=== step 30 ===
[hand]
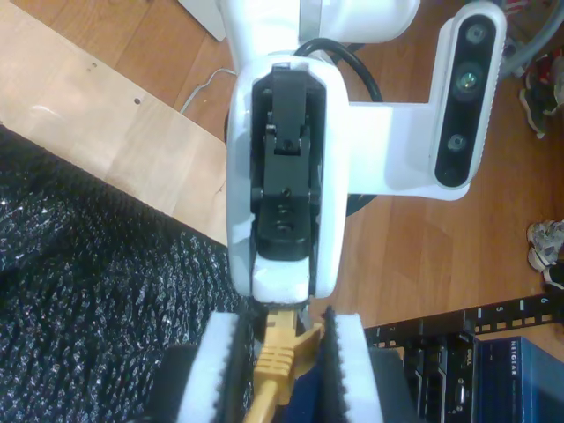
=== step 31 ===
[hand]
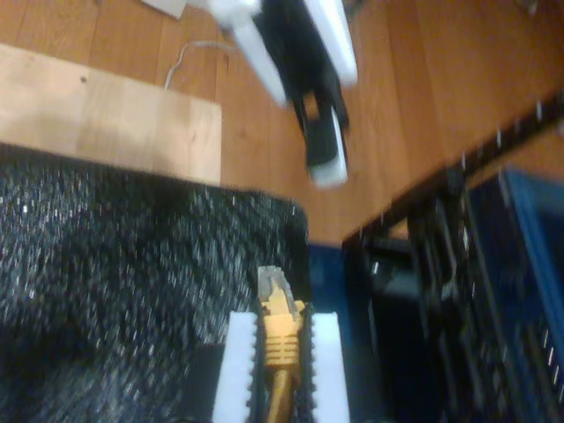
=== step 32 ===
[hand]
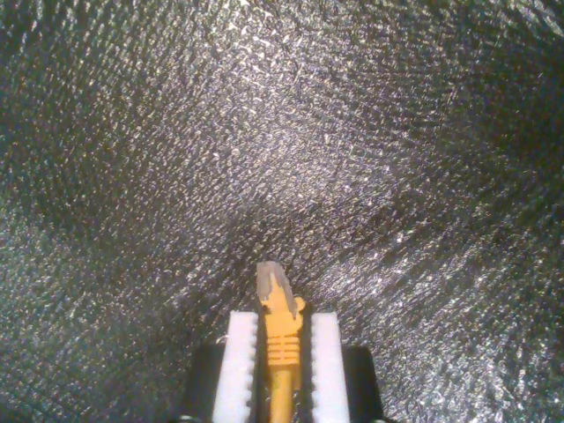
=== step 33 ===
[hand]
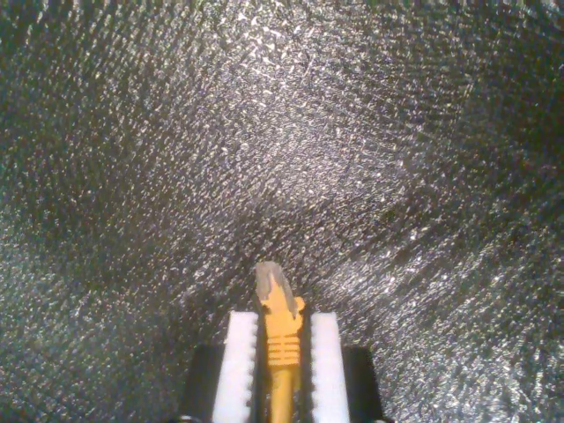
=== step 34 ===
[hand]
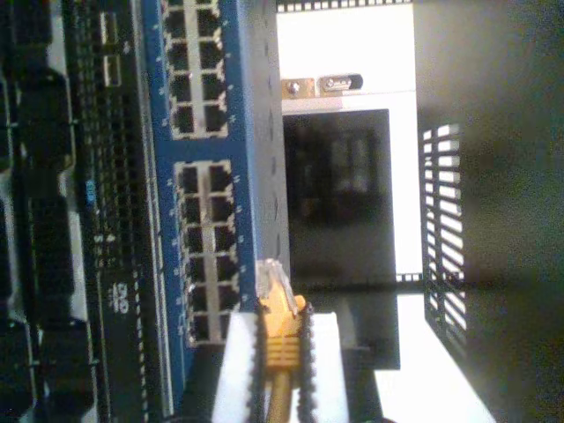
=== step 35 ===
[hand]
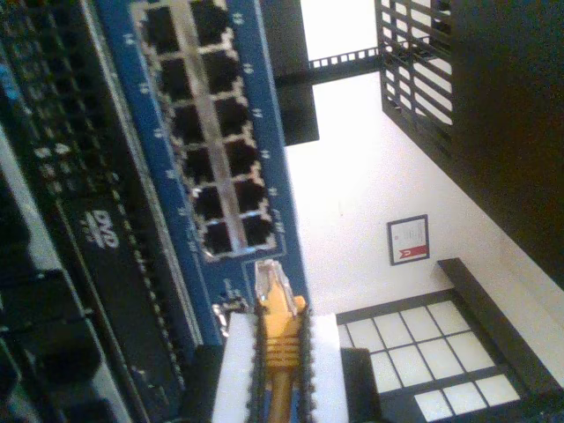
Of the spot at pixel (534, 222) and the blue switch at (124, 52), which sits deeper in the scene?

Measured from the camera, the farther of the spot at pixel (534, 222) and the blue switch at (124, 52) is the spot at pixel (534, 222).

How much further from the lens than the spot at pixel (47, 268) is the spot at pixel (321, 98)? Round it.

Along the optical axis, the spot at pixel (321, 98) is offset behind the spot at pixel (47, 268) by 11 ft.

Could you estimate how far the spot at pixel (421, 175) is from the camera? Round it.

The camera sees the spot at pixel (421, 175) at a depth of 13 ft.

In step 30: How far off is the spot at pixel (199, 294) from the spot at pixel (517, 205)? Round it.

A string stretched from the spot at pixel (517, 205) to the spot at pixel (199, 294) would measure 9 ft.

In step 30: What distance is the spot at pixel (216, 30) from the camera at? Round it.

The spot at pixel (216, 30) has a depth from the camera of 6 ft.

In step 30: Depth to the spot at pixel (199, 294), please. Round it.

Measured from the camera, the spot at pixel (199, 294) is 2 ft away.

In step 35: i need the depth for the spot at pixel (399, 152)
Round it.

Seen from the camera, the spot at pixel (399, 152) lies at a depth of 13 ft.

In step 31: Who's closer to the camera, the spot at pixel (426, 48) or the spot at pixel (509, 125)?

For the spot at pixel (426, 48) versus the spot at pixel (509, 125), closer to the camera is the spot at pixel (509, 125).

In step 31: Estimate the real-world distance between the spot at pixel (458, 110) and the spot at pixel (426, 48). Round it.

The distance of the spot at pixel (458, 110) from the spot at pixel (426, 48) is about 1 ft.

